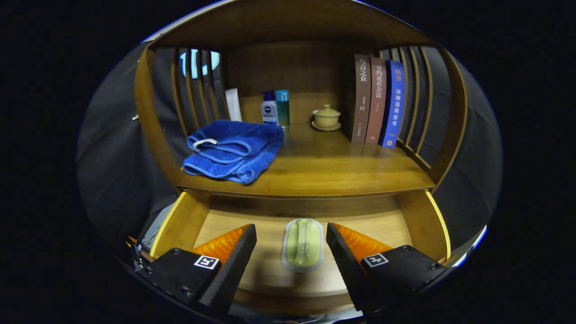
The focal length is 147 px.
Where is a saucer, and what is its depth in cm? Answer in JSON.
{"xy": [326, 117], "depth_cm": 37.2}
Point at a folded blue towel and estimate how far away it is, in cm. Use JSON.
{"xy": [232, 150], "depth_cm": 24.6}
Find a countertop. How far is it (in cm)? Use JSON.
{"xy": [324, 173], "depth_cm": 25.1}
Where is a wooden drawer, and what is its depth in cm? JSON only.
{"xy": [179, 224], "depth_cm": 20.6}
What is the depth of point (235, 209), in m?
0.327
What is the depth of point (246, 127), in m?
0.311
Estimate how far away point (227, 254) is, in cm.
7.9
